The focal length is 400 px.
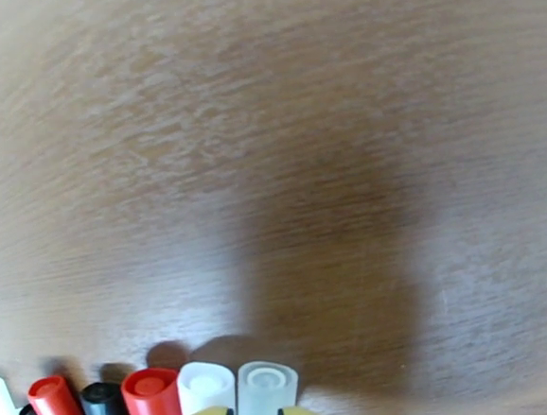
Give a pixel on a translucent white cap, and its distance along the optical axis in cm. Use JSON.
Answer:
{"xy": [266, 385], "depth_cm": 9.9}

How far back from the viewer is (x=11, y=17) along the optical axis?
100mm

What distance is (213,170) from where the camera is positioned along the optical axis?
0.10 m

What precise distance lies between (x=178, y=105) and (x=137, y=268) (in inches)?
1.81

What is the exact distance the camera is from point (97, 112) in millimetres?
100

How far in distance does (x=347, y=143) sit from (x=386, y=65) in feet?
0.07

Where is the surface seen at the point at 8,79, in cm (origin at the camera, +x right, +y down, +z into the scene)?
(-8.7, -4.3, 10.4)

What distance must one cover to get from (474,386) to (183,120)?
108mm

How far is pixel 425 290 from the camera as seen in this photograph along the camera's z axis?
92 mm

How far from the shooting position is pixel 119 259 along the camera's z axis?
10.7 cm

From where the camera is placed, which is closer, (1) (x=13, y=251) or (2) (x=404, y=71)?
(2) (x=404, y=71)

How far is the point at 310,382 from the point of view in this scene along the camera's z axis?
10.3 centimetres

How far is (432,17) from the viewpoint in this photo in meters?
0.08

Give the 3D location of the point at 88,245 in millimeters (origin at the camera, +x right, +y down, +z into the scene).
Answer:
(-54, 11, 108)

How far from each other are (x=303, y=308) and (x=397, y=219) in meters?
0.03

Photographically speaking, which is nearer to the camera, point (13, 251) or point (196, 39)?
point (196, 39)

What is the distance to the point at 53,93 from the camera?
101 mm
